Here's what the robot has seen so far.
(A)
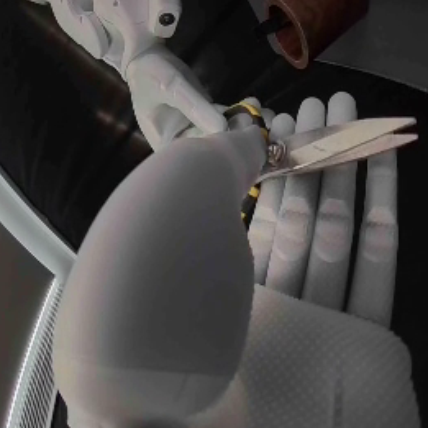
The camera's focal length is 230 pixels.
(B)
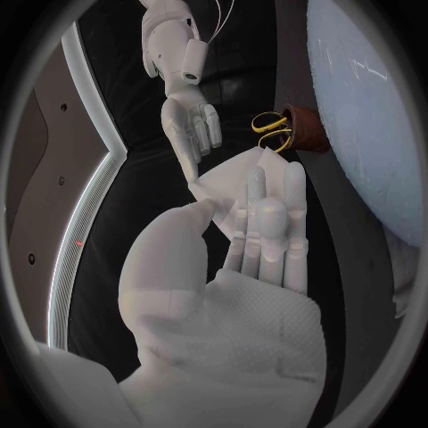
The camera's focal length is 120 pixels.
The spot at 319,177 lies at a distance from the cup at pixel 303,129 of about 13 cm.
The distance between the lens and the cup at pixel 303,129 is 18 cm.
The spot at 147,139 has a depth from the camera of 113 cm.
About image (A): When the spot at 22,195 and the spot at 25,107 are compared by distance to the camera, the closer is the spot at 25,107.
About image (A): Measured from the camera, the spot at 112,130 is 107 cm away.
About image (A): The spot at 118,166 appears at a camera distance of 117 cm.
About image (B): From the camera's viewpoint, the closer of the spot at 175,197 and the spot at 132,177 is the spot at 175,197.
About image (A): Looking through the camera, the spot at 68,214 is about 126 cm away.
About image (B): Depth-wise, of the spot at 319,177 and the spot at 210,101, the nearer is the spot at 319,177.
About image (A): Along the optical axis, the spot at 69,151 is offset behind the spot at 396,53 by 89 cm.
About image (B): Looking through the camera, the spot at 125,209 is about 82 cm away.
